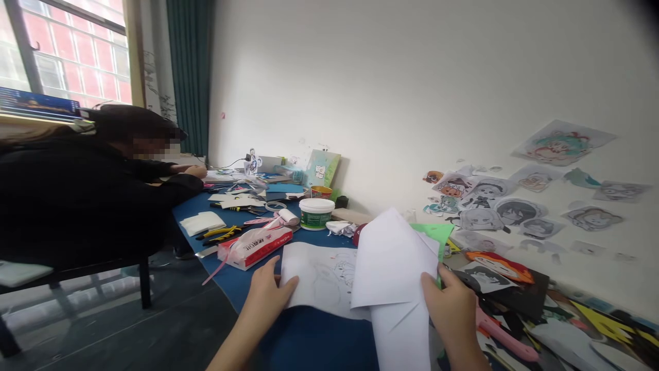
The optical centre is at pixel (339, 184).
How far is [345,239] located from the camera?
547 mm

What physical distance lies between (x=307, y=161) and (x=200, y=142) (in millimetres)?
1814

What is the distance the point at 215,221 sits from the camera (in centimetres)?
52.4

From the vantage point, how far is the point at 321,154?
3.097ft

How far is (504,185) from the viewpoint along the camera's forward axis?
54.0 cm

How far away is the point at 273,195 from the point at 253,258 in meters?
0.459

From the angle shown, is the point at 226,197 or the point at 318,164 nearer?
the point at 226,197

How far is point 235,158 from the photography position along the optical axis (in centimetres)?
158.1

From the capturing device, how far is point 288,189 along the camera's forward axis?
0.869 m

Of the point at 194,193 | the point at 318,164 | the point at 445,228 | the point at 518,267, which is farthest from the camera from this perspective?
the point at 318,164

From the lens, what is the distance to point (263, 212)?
66.5 centimetres

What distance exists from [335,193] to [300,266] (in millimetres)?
576

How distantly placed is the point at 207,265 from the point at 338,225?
35.4 centimetres

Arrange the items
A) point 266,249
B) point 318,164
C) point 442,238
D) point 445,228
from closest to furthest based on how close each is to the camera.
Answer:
1. point 442,238
2. point 445,228
3. point 266,249
4. point 318,164

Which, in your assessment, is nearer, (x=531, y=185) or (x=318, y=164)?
(x=531, y=185)

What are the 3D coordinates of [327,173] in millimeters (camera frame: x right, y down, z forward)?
(-67, -83, 905)

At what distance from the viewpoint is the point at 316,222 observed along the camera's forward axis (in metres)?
0.569

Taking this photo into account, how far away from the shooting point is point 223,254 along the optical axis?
37.8 cm

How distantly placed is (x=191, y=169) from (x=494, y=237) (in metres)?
1.302

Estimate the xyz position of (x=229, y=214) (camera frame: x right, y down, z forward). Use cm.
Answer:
(-40.2, 14.4, 59.9)

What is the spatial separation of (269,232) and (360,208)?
511mm

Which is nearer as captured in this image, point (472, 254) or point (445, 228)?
point (445, 228)

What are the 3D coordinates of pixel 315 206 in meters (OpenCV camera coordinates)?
(-0.081, 0.102, 0.573)
